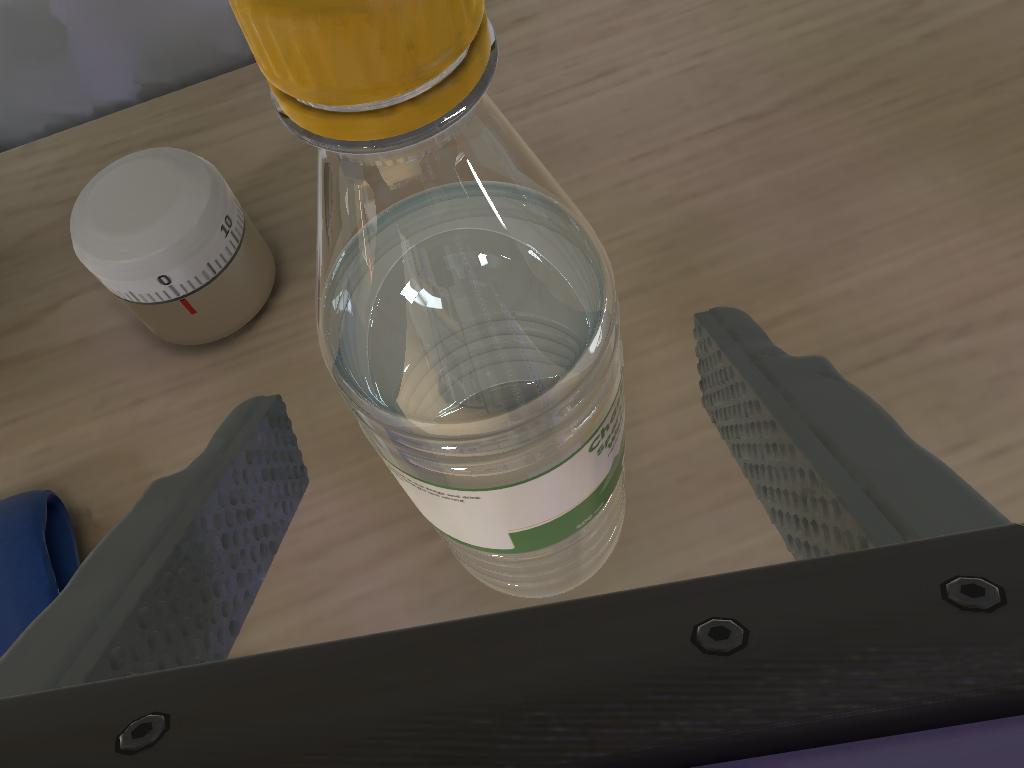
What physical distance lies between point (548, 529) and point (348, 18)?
14.0 centimetres

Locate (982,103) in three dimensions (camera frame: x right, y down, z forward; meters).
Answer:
(0.203, -0.121, 0.344)

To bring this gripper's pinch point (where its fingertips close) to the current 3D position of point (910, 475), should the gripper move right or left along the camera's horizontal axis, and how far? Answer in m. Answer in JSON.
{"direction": "right", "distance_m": 0.055}

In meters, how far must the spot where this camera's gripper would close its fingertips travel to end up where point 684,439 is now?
0.126

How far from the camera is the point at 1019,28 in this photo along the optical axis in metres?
0.361

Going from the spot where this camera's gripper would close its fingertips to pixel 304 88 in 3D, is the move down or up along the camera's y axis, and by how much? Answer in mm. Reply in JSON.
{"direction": "up", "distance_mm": 41}

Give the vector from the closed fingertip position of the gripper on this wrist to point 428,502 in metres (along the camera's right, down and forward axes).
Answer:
(-0.016, 0.025, 0.006)

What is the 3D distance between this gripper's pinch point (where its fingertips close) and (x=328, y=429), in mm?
145

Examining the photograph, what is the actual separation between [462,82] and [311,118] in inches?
0.80

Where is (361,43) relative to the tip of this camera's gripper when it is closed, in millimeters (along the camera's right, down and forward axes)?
(-13, -43, -93)

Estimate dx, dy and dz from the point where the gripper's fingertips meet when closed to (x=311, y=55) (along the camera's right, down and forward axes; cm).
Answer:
(-1.9, -4.3, -9.2)

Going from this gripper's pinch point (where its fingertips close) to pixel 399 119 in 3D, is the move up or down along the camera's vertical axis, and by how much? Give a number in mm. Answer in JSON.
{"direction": "up", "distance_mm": 38}

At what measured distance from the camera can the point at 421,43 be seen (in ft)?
0.314

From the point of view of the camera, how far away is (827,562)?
0.237 ft

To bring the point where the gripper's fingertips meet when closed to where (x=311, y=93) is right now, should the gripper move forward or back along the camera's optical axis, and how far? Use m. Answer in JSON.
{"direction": "back", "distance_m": 0.086}

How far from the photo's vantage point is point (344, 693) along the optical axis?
69 mm

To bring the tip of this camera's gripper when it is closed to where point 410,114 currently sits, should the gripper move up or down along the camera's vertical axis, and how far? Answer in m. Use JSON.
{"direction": "up", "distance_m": 0.039}

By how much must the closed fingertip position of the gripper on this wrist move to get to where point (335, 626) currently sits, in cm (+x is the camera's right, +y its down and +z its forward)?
(-5.7, 8.0, 9.0)

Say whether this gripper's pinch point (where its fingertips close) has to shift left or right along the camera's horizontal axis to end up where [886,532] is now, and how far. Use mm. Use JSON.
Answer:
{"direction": "right", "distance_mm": 48}
